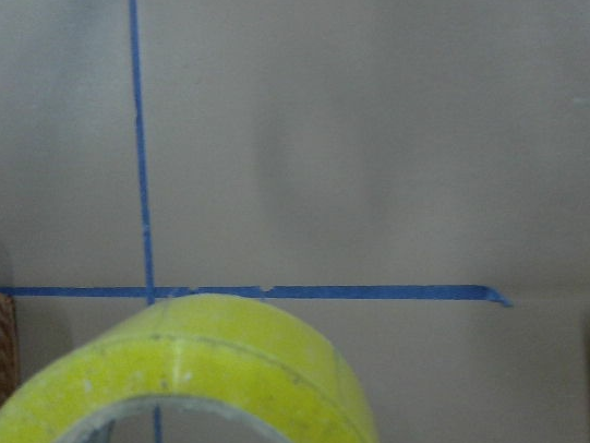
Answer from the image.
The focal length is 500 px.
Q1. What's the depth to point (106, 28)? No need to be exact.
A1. roughly 519 millimeters

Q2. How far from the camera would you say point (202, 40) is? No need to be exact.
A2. roughly 456 millimeters

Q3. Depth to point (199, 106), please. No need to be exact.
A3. roughly 458 millimeters

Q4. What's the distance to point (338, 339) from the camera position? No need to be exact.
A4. roughly 385 millimeters

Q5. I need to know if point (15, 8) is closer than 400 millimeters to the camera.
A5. no

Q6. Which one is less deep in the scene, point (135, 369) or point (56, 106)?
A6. point (135, 369)

